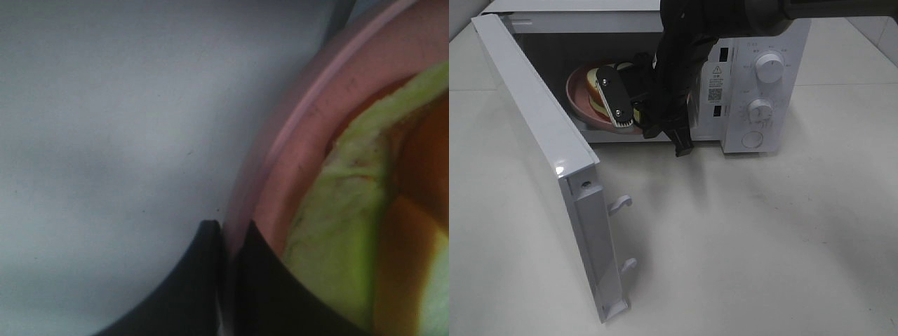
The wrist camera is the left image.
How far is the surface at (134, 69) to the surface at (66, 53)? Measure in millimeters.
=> 34 mm
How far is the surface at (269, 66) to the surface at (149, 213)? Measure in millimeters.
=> 118 mm
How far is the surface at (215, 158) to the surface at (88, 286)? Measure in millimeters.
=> 105 mm
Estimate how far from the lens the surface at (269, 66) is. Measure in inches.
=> 8.8 in
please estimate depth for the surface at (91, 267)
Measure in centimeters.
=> 20.2 cm
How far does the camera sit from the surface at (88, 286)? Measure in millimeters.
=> 204 mm
